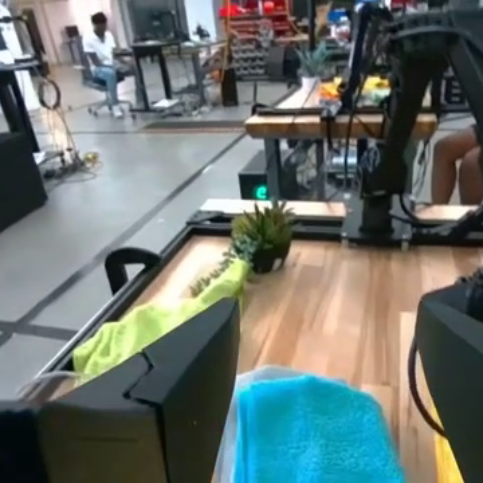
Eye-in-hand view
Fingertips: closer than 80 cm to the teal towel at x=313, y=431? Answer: yes
